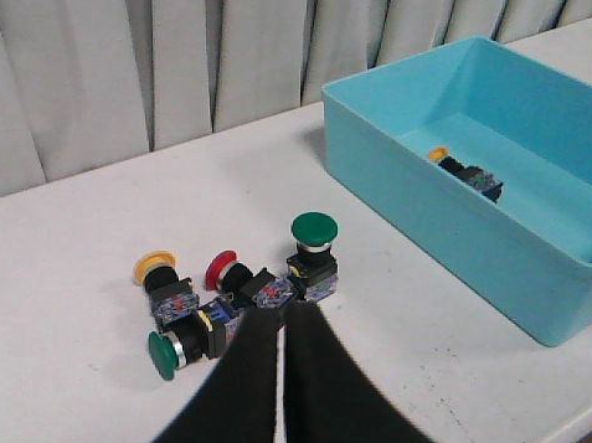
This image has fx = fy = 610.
<question>Given 18 cm, is the spot at (372, 395) nearer the camera than that? Return a boolean.</question>
<answer>true</answer>
<question>is the spot at (45, 70) more distant from the lens than the spot at (284, 361)
Return a boolean.</question>
<answer>true</answer>
<question>Give me the depth of the spot at (32, 416).</question>
<answer>44.6 cm</answer>
<question>Of the spot at (263, 190) and the spot at (26, 362), which is a longer way from the camera?</question>
<answer>the spot at (263, 190)</answer>
<question>How much distance separates the camera from the spot at (37, 178)?</question>
<answer>62.4 cm</answer>
